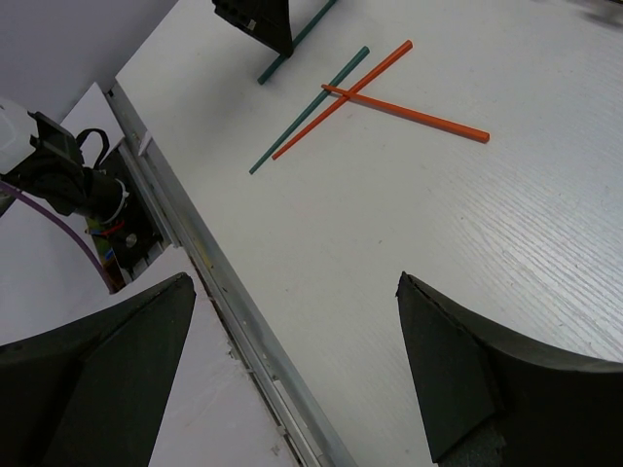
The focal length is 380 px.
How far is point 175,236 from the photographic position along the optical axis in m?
0.481

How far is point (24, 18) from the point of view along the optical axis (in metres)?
0.582

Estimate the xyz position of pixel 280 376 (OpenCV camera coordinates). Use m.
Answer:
(-0.030, 0.130, 0.362)

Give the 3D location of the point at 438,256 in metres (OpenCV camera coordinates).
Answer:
(0.105, 0.014, 0.315)

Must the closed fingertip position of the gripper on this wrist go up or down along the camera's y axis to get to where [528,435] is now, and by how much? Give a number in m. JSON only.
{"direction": "down", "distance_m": 0.016}

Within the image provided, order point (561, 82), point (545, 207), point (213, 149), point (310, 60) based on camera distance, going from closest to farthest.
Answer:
point (545, 207) → point (561, 82) → point (310, 60) → point (213, 149)

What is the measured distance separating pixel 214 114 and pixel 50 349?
0.479m

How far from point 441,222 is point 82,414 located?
29.6 cm

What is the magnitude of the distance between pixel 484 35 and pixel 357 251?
0.773 ft

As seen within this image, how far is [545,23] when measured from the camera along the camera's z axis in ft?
1.081

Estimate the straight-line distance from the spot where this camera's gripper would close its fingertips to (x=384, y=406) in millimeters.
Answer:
201

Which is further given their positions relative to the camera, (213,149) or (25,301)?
(25,301)

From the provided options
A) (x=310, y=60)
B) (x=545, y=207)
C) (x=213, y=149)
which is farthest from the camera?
(x=213, y=149)

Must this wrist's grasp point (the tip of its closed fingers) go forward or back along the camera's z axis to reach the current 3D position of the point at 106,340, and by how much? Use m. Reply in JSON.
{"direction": "back", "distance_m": 0.064}

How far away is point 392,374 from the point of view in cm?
30.5

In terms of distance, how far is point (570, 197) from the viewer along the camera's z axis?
28.2 cm

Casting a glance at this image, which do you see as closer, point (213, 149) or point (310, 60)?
point (310, 60)

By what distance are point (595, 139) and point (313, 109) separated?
26.3 cm

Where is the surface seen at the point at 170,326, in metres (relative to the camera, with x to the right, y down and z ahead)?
(-0.046, 0.029, 0.125)

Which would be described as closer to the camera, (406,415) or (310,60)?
(406,415)

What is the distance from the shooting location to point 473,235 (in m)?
0.307

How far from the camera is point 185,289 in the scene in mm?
139

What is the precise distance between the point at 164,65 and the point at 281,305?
1.505 feet

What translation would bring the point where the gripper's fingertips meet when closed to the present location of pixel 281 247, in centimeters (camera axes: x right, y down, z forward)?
(-2.5, -0.8, 24.3)

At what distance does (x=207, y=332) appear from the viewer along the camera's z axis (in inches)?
15.74

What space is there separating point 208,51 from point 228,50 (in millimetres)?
42

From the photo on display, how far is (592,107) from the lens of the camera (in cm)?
29.3
